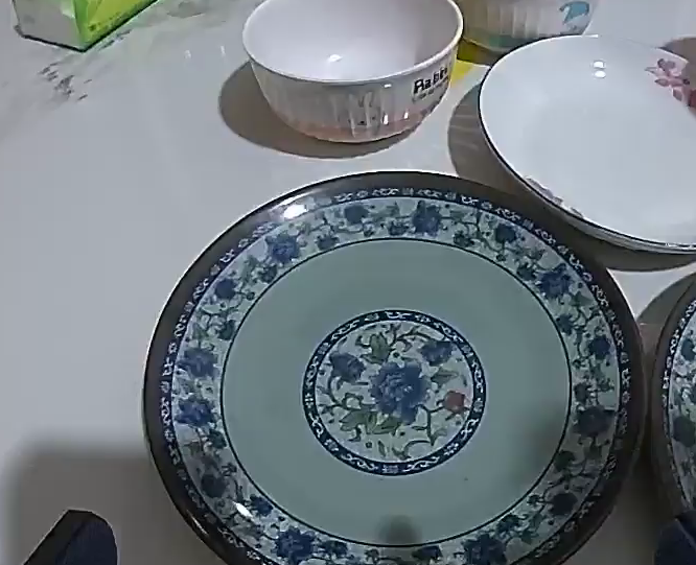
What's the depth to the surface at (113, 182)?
35.1 centimetres

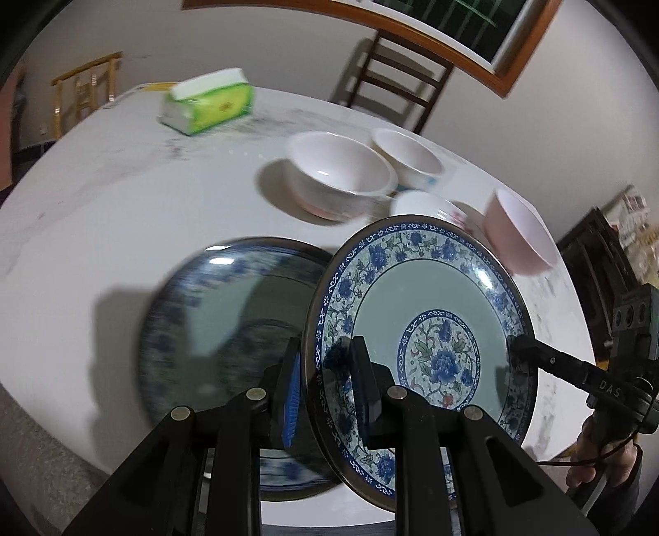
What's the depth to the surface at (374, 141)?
29.3 centimetres

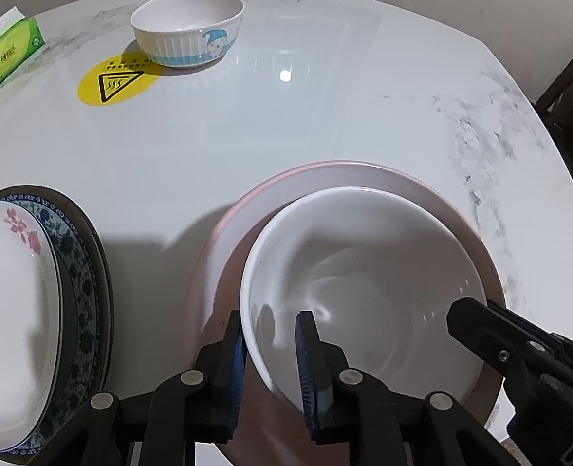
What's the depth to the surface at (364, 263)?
15.4 centimetres

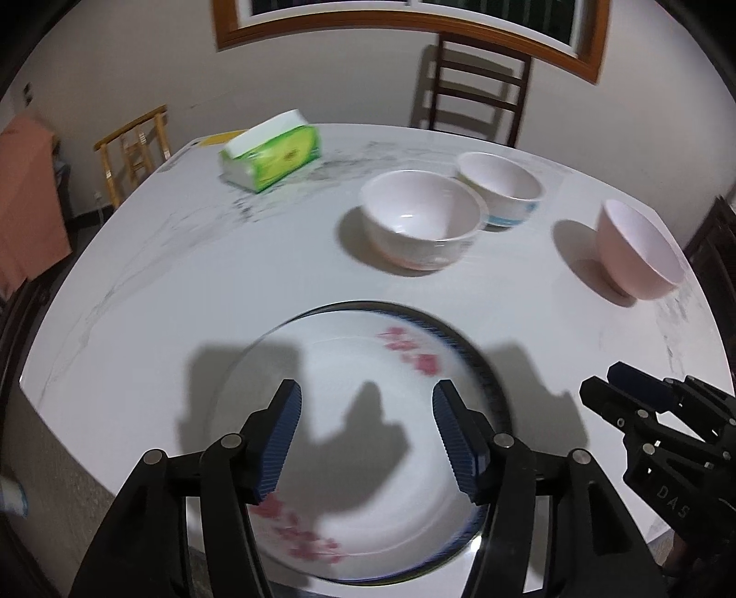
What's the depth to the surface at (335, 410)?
18.6 centimetres

